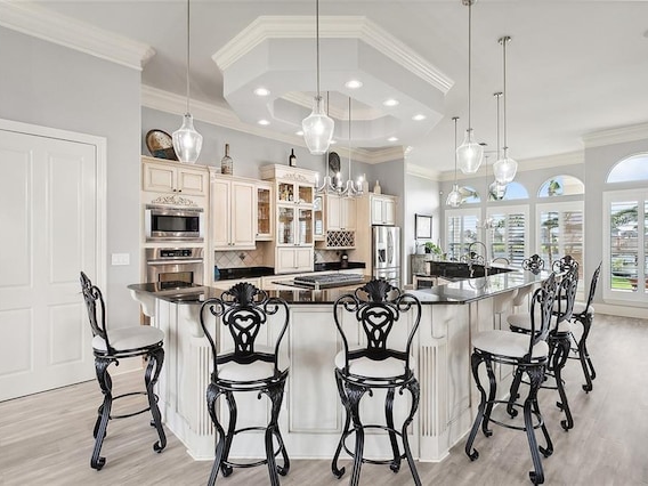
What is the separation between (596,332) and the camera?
5.46 metres

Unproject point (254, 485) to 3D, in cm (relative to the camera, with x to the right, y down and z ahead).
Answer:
(-39, 135, 207)

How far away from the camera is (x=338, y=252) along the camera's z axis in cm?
729

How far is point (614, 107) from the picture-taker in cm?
542

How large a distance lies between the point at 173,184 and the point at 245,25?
1.98 m

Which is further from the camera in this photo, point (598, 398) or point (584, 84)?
point (584, 84)

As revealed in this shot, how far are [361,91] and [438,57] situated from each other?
0.98 m

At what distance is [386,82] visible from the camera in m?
3.38

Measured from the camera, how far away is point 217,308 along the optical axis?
7.36ft

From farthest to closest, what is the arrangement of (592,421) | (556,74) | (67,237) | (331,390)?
(556,74)
(67,237)
(592,421)
(331,390)

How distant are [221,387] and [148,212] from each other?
9.35 feet

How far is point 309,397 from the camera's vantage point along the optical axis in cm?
236

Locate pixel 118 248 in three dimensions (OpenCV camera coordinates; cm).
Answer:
(-206, 5, 369)

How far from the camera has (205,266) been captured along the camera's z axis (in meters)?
4.64

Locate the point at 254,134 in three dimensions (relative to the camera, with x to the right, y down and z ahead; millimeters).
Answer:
(-1086, -1709, 5814)

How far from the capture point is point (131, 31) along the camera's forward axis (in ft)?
11.2

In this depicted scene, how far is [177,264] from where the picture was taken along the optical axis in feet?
14.3

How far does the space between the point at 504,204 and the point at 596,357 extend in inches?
217

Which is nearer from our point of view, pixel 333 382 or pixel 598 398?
pixel 333 382

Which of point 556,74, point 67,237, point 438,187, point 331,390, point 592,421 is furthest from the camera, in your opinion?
point 438,187

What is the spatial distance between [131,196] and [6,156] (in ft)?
3.36

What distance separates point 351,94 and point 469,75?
1320mm

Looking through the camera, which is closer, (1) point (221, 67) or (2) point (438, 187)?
(1) point (221, 67)
